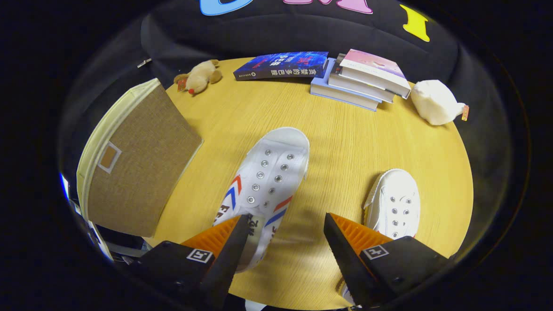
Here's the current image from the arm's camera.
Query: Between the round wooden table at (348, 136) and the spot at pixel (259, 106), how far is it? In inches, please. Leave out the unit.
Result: 8.3
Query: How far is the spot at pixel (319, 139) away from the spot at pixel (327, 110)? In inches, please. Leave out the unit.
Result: 3.7
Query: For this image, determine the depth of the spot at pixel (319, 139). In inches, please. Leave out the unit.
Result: 10.5
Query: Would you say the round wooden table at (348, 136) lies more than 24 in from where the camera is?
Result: nope
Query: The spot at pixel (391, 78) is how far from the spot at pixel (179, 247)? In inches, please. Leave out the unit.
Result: 17.1
